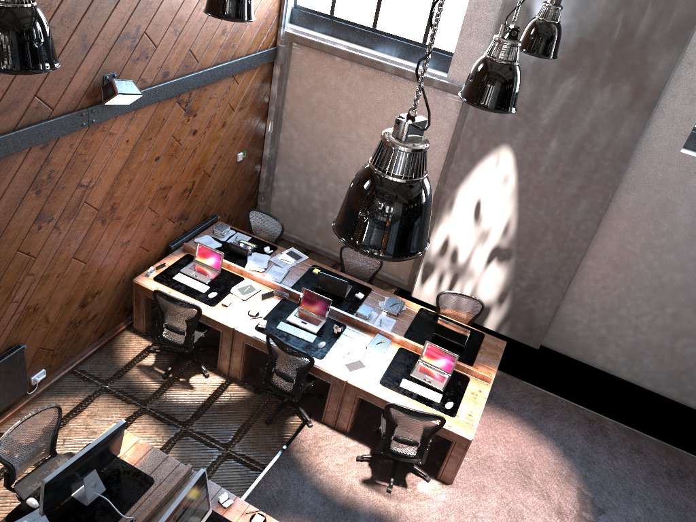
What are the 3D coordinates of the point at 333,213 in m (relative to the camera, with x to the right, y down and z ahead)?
(-0.22, -0.72, 9.03)

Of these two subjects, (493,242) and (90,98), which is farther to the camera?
(493,242)

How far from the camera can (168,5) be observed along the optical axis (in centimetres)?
587

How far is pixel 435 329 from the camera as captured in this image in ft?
23.0

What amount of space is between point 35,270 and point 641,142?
654 cm

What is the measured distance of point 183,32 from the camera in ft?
20.4

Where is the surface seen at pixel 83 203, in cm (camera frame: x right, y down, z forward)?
(-256, -56, 584)

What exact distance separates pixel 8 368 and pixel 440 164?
18.0 ft

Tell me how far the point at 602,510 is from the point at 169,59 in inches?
258

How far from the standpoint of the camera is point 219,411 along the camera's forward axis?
21.4ft

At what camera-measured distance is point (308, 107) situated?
331 inches

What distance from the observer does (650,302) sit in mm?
7665

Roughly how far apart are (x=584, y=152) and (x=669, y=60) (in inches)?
48.3

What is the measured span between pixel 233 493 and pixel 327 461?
3.35 ft

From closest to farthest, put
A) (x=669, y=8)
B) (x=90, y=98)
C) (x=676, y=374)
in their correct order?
(x=90, y=98)
(x=669, y=8)
(x=676, y=374)

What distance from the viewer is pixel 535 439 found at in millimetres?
7054

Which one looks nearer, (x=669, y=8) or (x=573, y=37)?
(x=669, y=8)

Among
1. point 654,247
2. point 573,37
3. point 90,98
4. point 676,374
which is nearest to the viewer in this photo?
point 90,98

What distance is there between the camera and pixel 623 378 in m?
8.30

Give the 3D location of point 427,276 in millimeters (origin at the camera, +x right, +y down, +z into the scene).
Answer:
(1113, 224, 8471)

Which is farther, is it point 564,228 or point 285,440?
point 564,228

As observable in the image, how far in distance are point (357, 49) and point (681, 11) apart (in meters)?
3.66

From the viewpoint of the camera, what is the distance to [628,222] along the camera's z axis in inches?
289
